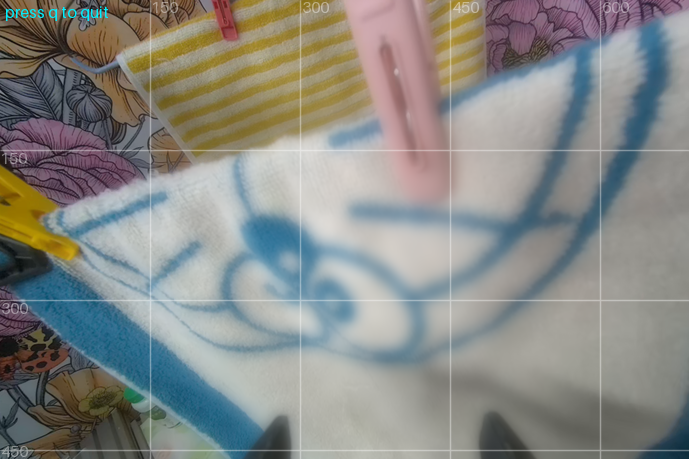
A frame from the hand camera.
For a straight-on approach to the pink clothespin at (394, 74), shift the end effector 0.00 m to the right and 0.09 m up.
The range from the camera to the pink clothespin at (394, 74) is 0.07 m.
